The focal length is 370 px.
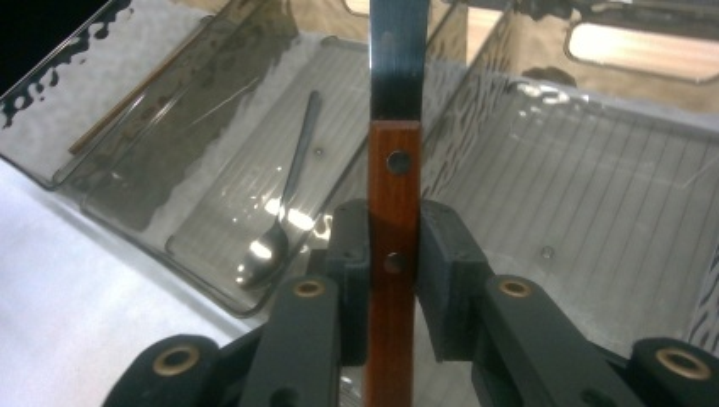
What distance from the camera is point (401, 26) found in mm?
86

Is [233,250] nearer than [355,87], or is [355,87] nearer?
[233,250]

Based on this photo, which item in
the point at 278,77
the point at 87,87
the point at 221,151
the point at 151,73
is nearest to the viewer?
the point at 221,151

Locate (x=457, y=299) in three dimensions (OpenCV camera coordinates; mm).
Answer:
(19, 18, 71)

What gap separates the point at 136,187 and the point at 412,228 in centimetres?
27.1

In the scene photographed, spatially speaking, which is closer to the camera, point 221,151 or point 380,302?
point 380,302

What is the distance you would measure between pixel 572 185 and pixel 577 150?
0.097ft

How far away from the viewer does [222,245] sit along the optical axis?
0.282 metres

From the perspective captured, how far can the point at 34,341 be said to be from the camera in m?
0.282

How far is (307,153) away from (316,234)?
136 mm

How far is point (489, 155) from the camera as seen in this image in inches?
10.49

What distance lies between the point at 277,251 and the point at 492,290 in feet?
0.680

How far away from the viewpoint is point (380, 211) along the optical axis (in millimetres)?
87

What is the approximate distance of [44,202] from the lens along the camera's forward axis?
355mm

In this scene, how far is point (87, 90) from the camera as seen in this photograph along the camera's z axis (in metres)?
0.369

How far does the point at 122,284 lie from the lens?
0.289 meters

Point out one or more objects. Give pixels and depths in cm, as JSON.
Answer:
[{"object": "spoon", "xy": [284, 199], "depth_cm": 29.0}, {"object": "knife", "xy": [392, 178], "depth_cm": 8.7}]

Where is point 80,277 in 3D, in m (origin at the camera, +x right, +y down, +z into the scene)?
(-0.229, 0.060, 0.301)
